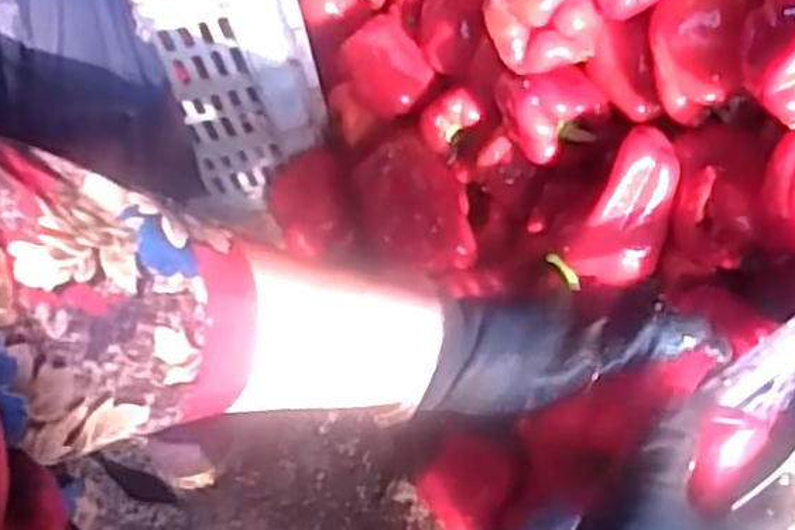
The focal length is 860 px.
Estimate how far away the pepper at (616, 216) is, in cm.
68.0
